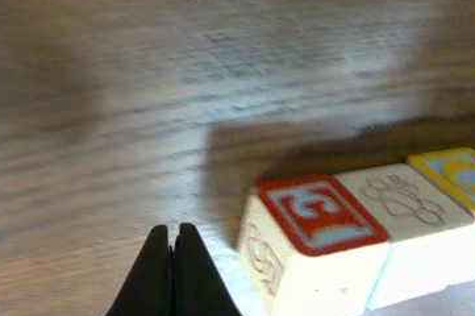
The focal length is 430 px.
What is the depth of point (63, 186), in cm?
11.2
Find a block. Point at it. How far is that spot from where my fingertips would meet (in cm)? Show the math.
Where the fingertips would meet: at (173, 247), depth: about 9.5 cm
Block: at (312, 244), depth: about 11.3 cm
Forward = object depth - fingertip depth = 11.3 - 9.5 = 1.8 cm
Right of the fingertips: about 3.7 cm
Down from the fingertips: about 0.6 cm
Straight-line distance = sqrt(forward^2 + right^2 + down^2) = sqrt(1.8^2 + 3.7^2 + 0.6^2) = 4.2 cm
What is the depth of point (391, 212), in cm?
12.6
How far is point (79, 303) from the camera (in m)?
0.134
